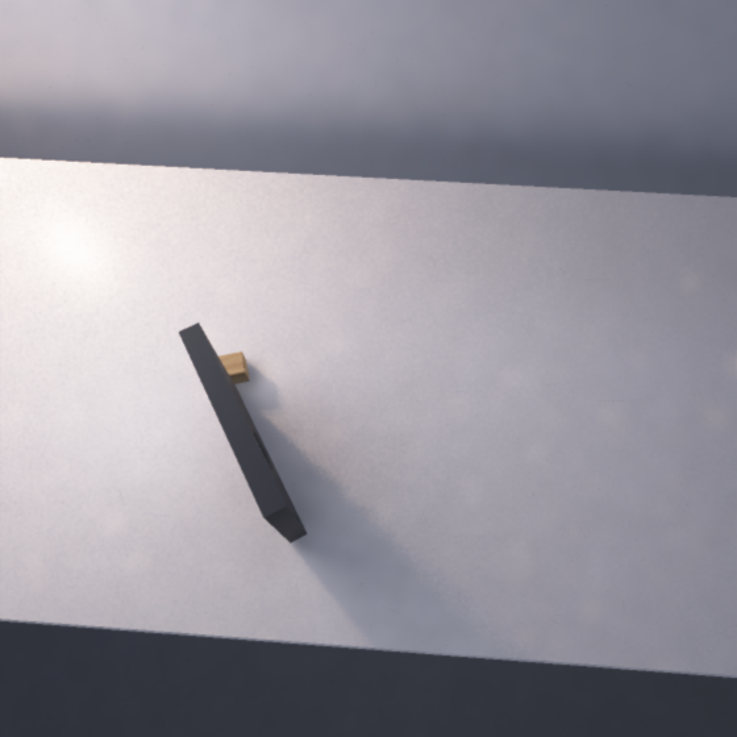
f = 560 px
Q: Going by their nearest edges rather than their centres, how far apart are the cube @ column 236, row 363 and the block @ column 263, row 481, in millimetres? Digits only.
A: 7
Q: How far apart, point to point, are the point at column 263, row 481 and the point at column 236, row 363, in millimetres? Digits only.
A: 228
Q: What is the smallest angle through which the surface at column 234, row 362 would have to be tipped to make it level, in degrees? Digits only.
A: 1
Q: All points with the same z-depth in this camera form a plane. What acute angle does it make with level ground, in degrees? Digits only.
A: 24
